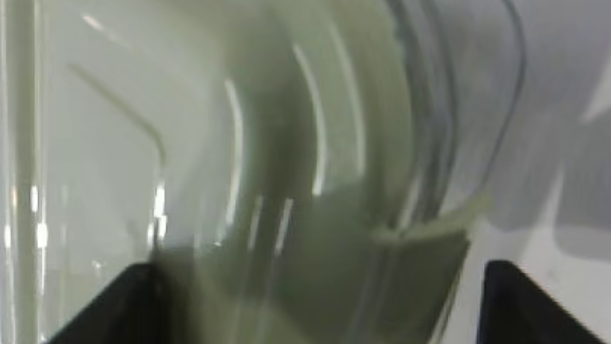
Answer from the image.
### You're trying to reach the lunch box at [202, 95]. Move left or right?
Hmm, left.

